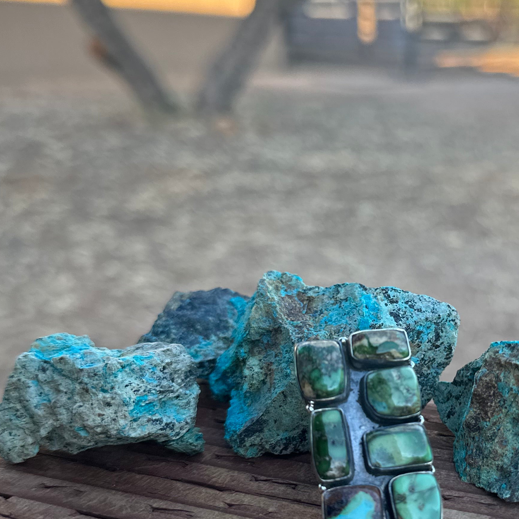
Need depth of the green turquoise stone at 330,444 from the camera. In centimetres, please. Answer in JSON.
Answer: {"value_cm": 23.9}
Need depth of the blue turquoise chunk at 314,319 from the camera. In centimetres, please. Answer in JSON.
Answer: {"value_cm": 25.9}
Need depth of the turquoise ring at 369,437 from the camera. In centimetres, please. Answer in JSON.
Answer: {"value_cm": 24.1}
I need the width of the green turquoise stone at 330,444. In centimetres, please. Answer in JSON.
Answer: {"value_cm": 0.7}
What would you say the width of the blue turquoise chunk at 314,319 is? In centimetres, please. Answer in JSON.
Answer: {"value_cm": 5.3}
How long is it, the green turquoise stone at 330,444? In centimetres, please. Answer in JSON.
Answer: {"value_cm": 1.5}
